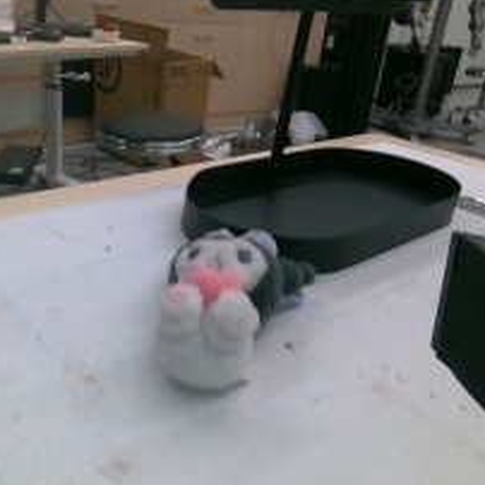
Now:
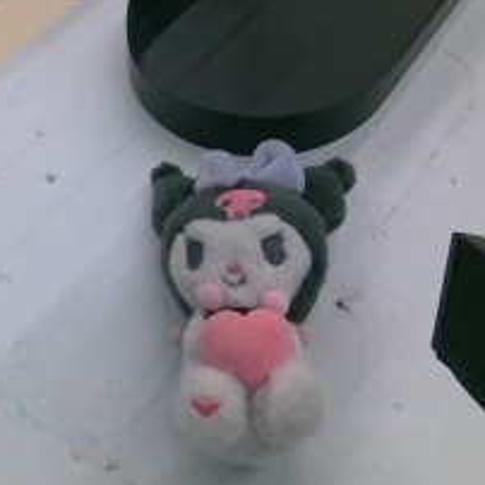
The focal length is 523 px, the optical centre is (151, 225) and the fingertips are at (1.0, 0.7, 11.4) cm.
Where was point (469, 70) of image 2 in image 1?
[415, 268]
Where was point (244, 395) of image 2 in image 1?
[203, 301]
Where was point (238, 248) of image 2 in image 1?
[222, 249]
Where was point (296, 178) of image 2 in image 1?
[271, 246]
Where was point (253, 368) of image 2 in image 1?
[214, 287]
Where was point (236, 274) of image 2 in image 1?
[217, 262]
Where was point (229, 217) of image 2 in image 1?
[221, 239]
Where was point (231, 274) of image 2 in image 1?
[214, 262]
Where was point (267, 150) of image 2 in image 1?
[256, 233]
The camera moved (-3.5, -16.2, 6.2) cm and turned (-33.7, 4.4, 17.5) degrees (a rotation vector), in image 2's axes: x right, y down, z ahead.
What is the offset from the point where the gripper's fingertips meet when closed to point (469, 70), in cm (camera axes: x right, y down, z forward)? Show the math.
Match in image 1: (415, 268)
Lens distortion: small
With the camera's turn undone = (415, 268) rotated by (33.7, -4.4, -17.5) degrees = (358, -150)
Shift in y = -150 - 70 = -220 px
Pixels from centre = -150 - 225 = -375 px
Depth = (focal length × move down - pixels from centre × move ahead) / shift = (523 × (-16.2) - (-375) × 6.2) / (-220) = (-8472.6 - (-2325)) / (-220) = -6147.6 / (-220) = 27.9 cm
Right of the camera ≈ 17.1 cm
Down from the camera ≈ -8.4 cm
Offset = (right, down, depth) - fingertips = (17.1, -8.4, 27.9) - (1.0, 0.7, 11.4) = (16.1, -9.1, 16.5) cm
Would the fingertips close on that exact spot? no
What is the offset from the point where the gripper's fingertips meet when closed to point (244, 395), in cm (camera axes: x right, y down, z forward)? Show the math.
Match in image 1: (203, 301)
Lens distortion: small
With the camera's turn undone = (203, 301) rotated by (33.7, -4.4, -17.5) degrees = (137, -34)
Shift in y = -34 - 395 = -429 px
Pixels from centre = -34 - 225 = -259 px
Depth = (focal length × move down - pixels from centre × move ahead) / shift = (523 × (-16.2) - (-259) × 6.2) / (-429) = (-8472.6 - (-1605.8)) / (-429) = -6866.8 / (-429) = 16.0 cm
Right of the camera = (x - centre x) × depth / focal length = (244 - 151) × 16.0 / 523 = 2.8 cm
Down from the camera = (y - centre y) × depth / focal length = (395 - 225) × 16.0 / 523 = 5.2 cm
Offset = (right, down, depth) - fingertips = (2.8, 5.2, 16.0) - (1.0, 0.7, 11.4) = (1.8, 4.5, 4.6) cm
Would the fingertips close on that exact spot? no
